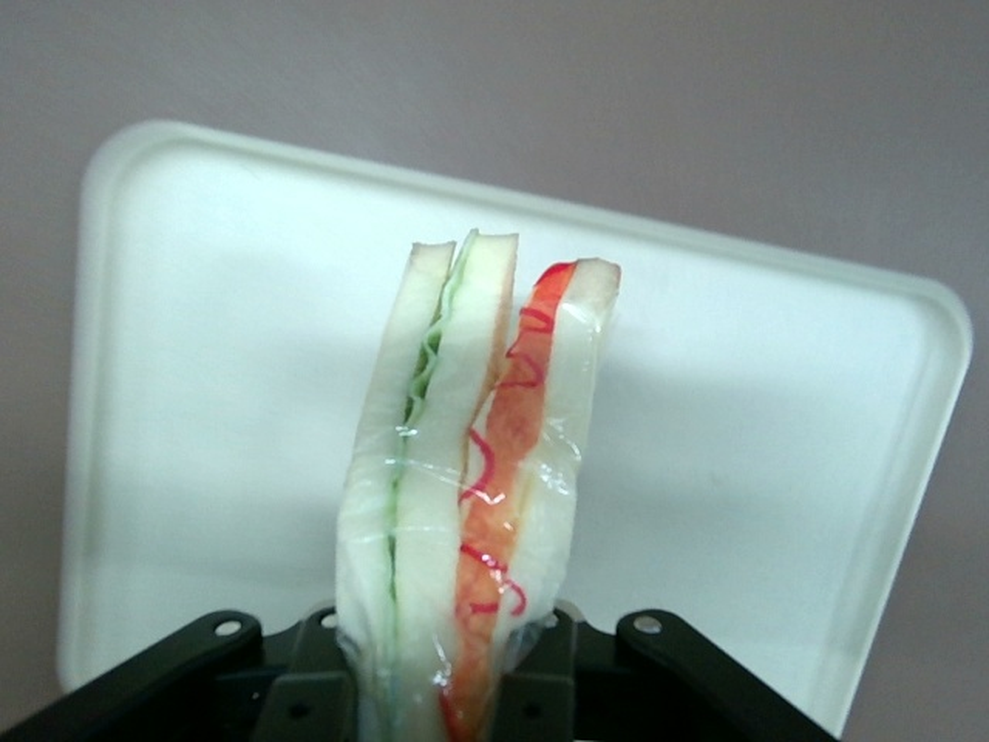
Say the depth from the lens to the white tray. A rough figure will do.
28 cm
